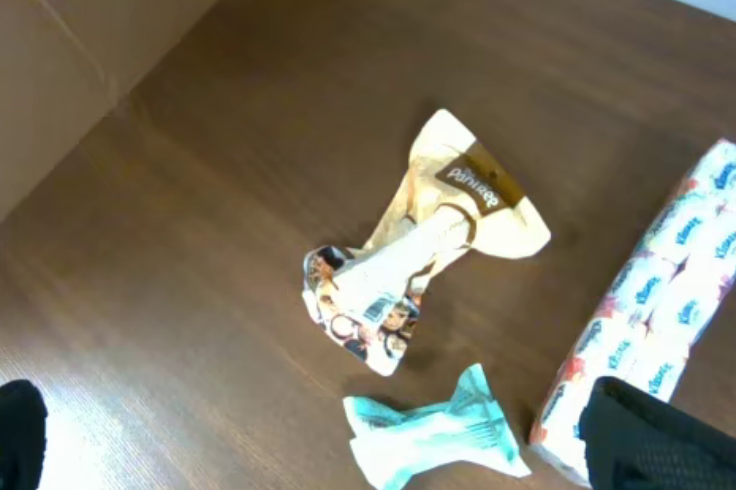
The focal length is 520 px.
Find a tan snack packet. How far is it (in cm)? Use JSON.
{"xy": [461, 207], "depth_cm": 43.1}
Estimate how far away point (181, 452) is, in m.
0.43
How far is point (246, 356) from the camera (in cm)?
45.5
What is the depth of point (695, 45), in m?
0.50
